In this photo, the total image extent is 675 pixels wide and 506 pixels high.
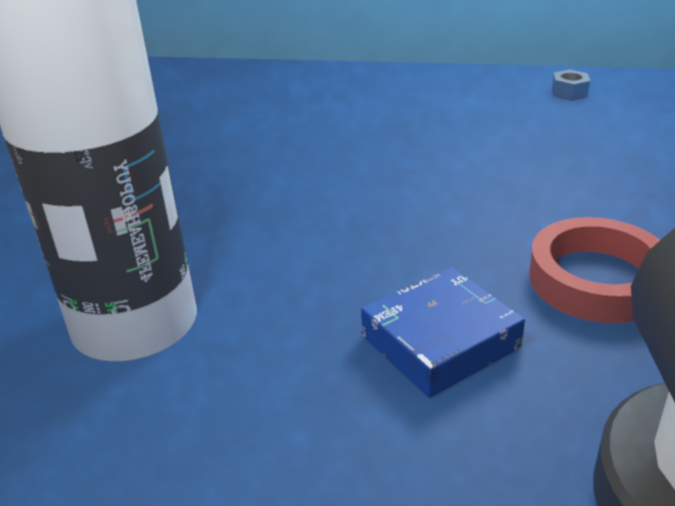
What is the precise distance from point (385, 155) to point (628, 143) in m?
0.247

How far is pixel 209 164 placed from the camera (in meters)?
0.733

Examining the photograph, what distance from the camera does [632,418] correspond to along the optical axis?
0.390m

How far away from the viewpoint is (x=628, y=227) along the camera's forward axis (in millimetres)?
563

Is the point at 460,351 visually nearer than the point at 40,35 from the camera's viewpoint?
No

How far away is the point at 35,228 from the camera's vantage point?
46.2cm

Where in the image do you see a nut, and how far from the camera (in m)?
(571, 84), 0.817 m

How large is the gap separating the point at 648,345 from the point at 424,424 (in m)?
0.144

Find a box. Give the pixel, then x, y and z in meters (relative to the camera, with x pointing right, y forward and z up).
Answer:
[442, 330], at (0.067, 0.470, -0.050)

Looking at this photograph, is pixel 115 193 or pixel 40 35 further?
pixel 115 193

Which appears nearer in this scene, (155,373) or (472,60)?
(155,373)

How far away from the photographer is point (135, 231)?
0.454m

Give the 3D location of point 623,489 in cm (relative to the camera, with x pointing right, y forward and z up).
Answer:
(14.0, 35.4, -11.6)

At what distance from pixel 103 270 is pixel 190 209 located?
20.9 cm

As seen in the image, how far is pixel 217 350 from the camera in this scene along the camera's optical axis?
1.654 ft

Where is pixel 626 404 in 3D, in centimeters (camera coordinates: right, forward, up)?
(15.9, 39.8, -8.3)

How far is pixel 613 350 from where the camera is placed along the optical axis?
0.484m

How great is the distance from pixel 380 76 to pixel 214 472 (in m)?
0.609

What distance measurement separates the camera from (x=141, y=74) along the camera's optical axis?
0.424 m
